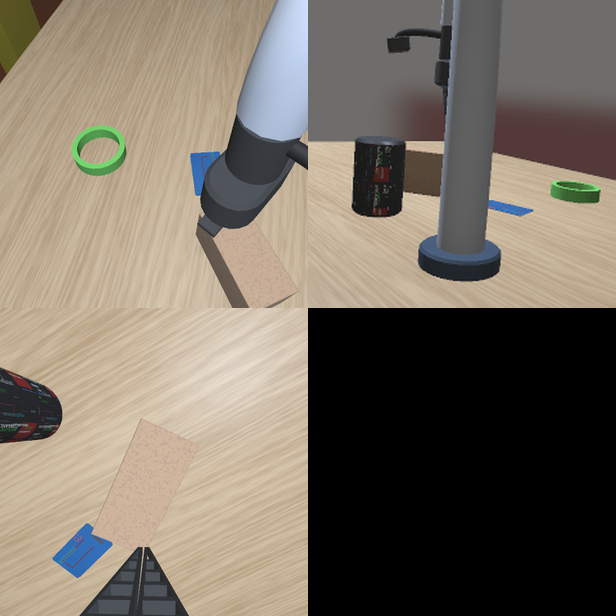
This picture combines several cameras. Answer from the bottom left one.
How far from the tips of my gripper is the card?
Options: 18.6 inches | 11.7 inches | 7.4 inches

7.4 inches

